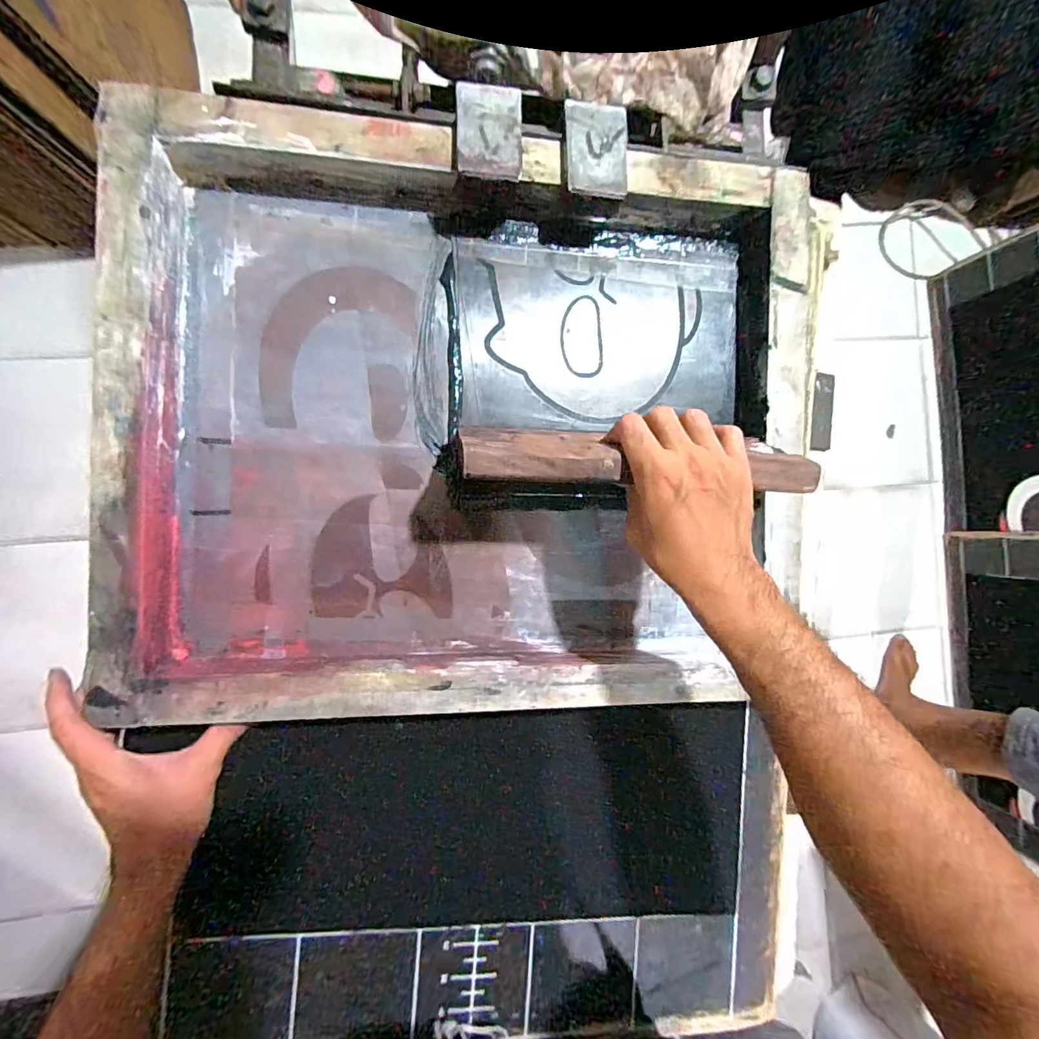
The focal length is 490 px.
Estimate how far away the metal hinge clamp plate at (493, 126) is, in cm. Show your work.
Edges: (488, 85), (488, 180)
Physical span ≈ 7.6 cm
Span in pixels = 180 − 85 = 95 px
Distance from the camera = focal length × physical span ÷ span in pixels = 490 × 7.6 ÷ 95 = 39.2 cm
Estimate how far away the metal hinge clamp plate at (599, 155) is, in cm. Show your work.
Edges: (595, 103), (595, 197)
Physical span ≈ 7.7 cm
Span in pixels = 197 − 103 = 94 px
Distance from the camera = focal length × physical span ÷ span in pixels = 490 × 7.7 ÷ 94 = 40.1 cm
